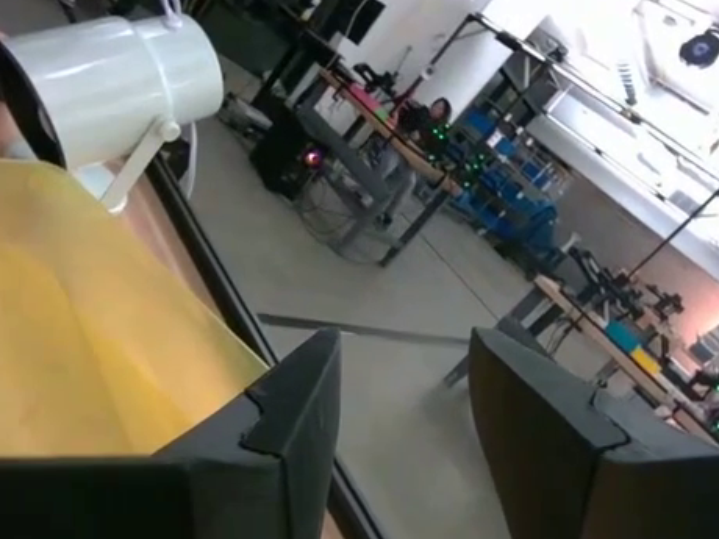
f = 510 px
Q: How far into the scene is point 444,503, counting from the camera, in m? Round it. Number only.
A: 2.05
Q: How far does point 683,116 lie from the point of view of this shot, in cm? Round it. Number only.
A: 447
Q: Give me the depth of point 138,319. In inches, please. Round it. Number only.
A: 14
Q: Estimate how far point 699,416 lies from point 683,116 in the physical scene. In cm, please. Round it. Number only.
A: 321
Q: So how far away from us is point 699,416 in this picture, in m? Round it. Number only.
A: 2.39
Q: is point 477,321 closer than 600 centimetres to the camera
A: yes
